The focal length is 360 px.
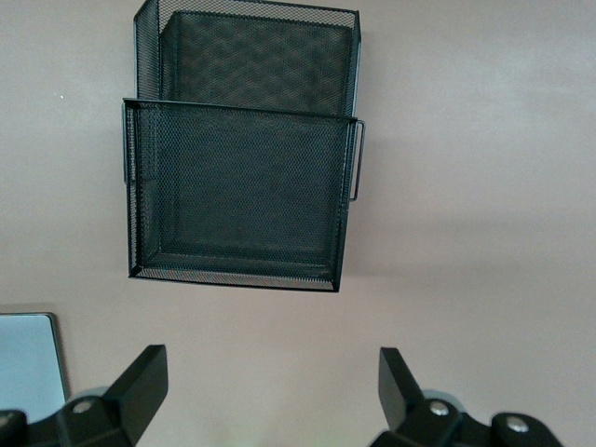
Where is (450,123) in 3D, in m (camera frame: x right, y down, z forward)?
(0.218, -0.148, 0.521)

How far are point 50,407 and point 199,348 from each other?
277 millimetres

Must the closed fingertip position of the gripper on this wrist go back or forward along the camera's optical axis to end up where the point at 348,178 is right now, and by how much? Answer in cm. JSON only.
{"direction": "forward", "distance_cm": 26.5}

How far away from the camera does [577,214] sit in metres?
0.548

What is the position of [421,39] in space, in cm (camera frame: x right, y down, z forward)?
(16.9, -25.8, 49.8)

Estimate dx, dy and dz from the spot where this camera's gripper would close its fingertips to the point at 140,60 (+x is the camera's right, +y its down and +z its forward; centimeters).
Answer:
(-16.6, -24.2, 23.0)

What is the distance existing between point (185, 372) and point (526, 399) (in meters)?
0.583

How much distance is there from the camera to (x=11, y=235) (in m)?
0.554

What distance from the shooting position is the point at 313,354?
595 millimetres

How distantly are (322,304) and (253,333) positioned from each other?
123mm

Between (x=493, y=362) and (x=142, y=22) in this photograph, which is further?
(x=493, y=362)

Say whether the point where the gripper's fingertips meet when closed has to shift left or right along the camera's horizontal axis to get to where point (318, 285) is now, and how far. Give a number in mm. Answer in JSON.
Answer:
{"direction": "right", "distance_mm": 32}

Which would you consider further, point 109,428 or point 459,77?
point 459,77

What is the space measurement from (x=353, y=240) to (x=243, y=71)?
29.5cm

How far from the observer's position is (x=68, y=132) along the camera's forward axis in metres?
0.521

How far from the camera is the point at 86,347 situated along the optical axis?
0.593m

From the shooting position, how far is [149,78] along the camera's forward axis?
1.376 feet

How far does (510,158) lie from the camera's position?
1.744ft

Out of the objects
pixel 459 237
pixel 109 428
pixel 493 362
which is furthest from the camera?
pixel 493 362

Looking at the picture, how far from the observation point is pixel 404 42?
1.637 ft

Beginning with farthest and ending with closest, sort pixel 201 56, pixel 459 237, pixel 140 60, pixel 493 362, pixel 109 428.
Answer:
pixel 493 362, pixel 459 237, pixel 201 56, pixel 140 60, pixel 109 428

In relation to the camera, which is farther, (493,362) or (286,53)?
(493,362)

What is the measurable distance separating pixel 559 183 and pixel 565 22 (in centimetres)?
22.3

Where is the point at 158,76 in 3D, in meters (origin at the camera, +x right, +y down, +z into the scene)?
(-0.177, -0.185, 0.447)

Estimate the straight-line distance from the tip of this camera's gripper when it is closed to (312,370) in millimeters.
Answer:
475

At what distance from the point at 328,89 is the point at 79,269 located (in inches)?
18.61

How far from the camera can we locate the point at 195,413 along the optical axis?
0.618 metres
